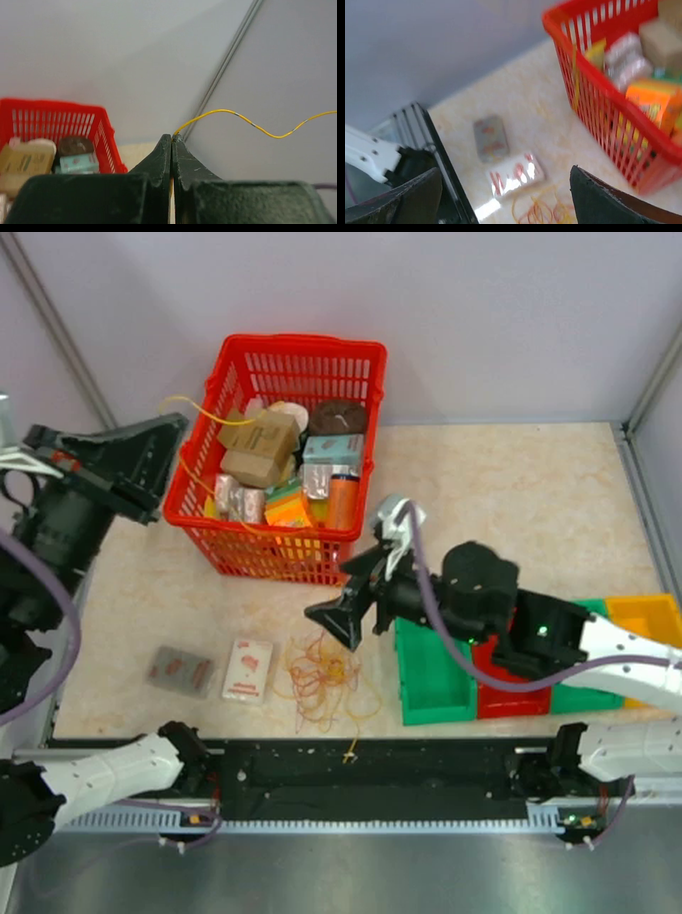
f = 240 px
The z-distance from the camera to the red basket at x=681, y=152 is 218 mm.
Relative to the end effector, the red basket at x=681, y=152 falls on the right.
